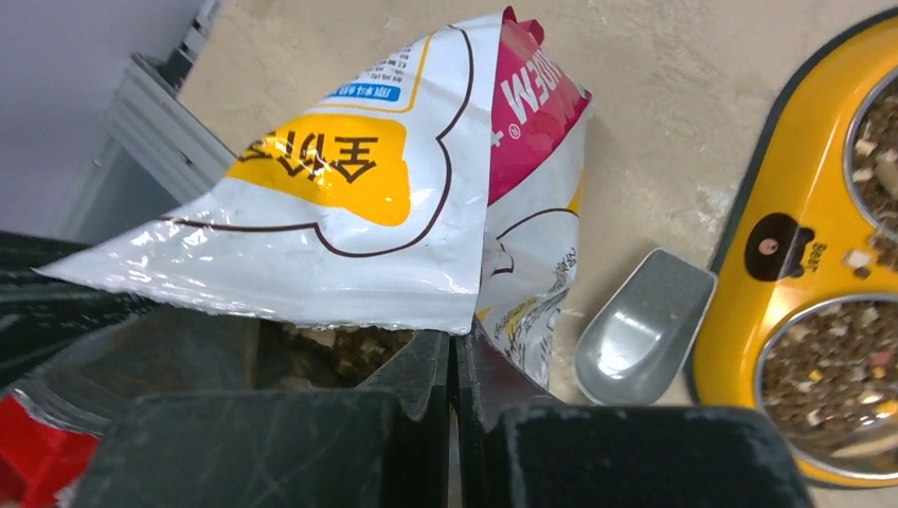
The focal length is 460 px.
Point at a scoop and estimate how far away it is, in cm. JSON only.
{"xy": [634, 344], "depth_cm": 40.8}
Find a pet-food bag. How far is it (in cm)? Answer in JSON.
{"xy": [344, 233], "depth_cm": 14.0}
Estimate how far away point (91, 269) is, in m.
0.12
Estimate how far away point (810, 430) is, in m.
0.36
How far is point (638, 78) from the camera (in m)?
0.38
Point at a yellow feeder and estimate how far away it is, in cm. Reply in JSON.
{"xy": [800, 211], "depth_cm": 32.3}
